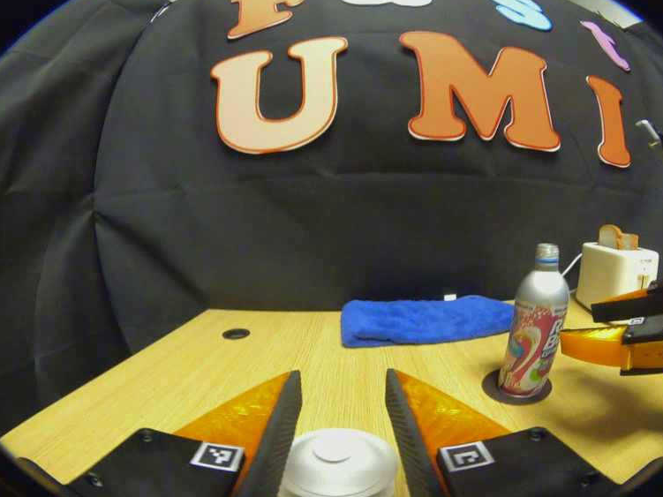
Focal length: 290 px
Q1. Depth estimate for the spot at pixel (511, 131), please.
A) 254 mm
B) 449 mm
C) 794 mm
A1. B)

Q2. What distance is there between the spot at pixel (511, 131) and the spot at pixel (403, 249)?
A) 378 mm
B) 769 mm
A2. A)

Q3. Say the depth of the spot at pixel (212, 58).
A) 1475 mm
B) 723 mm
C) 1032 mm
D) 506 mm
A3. D)

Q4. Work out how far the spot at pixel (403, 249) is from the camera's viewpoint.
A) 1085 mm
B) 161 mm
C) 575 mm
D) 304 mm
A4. C)

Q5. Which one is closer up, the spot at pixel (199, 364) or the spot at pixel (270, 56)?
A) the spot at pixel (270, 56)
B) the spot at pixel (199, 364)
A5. B)

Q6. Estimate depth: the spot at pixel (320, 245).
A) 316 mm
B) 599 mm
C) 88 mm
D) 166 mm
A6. B)

